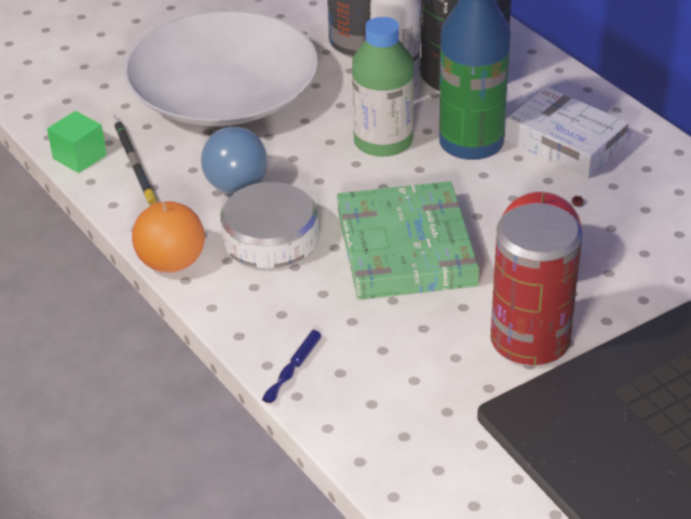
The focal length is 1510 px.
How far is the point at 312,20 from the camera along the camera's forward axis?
160.0 centimetres

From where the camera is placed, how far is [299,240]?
1294 mm

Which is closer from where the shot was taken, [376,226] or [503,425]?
[503,425]

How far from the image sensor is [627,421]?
1.153m

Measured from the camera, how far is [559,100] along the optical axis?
143.9 centimetres

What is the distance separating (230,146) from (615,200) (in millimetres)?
352

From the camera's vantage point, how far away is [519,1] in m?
1.827

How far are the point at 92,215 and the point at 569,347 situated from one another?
447mm

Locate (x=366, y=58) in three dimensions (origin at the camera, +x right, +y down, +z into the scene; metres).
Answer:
(0.019, -0.181, 1.366)

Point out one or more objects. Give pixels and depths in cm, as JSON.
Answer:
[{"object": "ball", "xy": [233, 159], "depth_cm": 134.3}, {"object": "block", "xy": [77, 142], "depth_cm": 139.3}, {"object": "box", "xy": [406, 240], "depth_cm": 129.9}]

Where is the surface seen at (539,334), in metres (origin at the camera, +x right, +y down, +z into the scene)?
(0.152, 0.059, 1.186)

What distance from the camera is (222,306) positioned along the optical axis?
4.183 feet

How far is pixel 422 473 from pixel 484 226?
0.291 m

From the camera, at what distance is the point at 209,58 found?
1540 millimetres

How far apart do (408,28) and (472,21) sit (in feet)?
0.366

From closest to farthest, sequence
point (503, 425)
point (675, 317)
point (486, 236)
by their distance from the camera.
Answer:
point (503, 425), point (675, 317), point (486, 236)

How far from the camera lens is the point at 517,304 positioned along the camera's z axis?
3.838 feet

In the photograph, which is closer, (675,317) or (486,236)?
(675,317)
